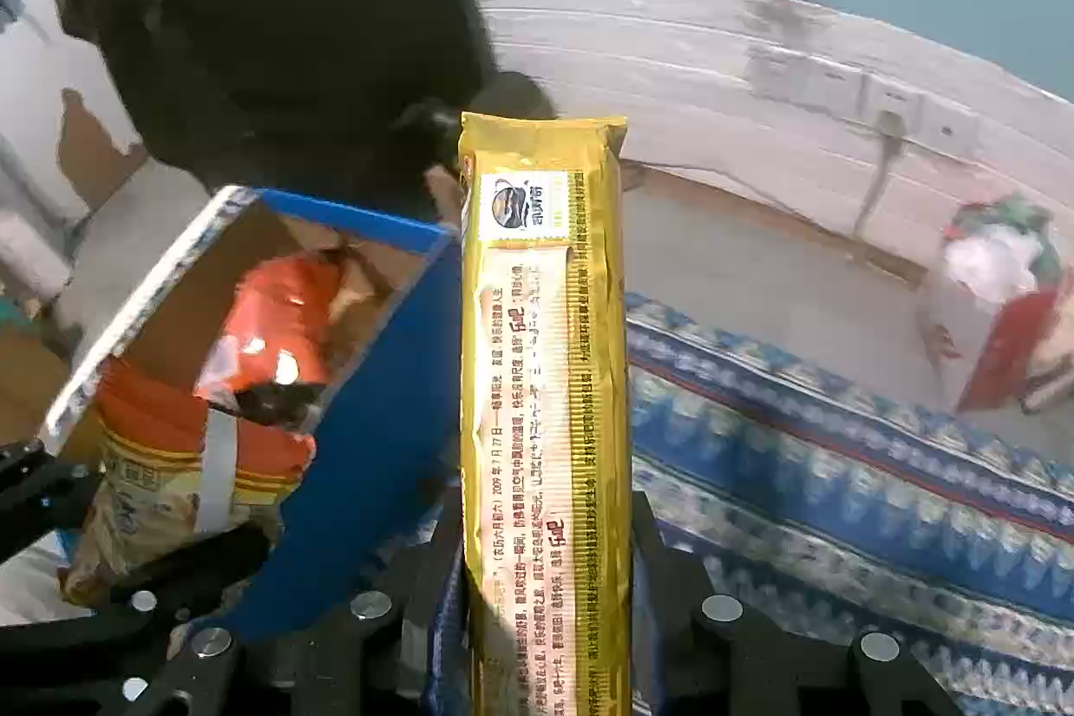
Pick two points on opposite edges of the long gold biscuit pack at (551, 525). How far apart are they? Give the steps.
Real size ≈ 3.1 cm
Edges: (463, 527), (631, 524)
Size in the image = sqrt((631 - 463)^2 + (527 - 524)^2) = 168 px
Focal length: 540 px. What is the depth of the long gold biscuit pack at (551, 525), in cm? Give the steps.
Distance = focal length * real size / size in the image = 540 * 3.1 / 168 = 10.0 cm
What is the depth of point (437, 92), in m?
0.86
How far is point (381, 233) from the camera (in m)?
0.32
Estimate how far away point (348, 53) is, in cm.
67.5
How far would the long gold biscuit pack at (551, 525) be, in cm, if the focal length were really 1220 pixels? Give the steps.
Distance = focal length * real size / size in the image = 1220 * 3.1 / 168 = 22.5 cm
